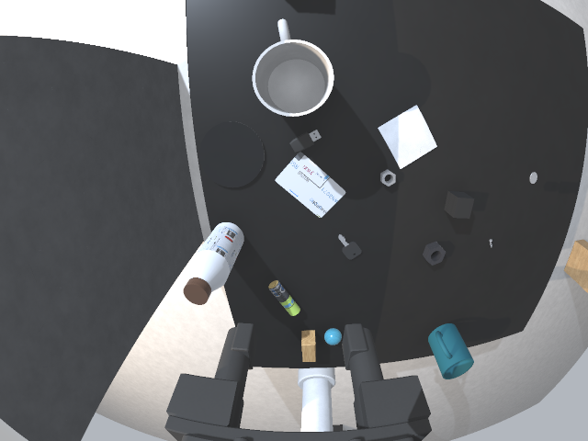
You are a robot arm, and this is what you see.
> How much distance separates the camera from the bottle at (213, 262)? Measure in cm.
29.0
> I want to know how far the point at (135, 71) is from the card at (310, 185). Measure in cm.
70.2
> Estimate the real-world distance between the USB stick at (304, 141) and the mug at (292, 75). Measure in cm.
8.7
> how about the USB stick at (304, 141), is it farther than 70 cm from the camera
No
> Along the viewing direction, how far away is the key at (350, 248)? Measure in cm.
38.5
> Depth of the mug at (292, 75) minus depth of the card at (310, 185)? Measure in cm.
-6.1
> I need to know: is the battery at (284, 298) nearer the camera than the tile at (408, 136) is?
No
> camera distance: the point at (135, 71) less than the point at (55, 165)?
No
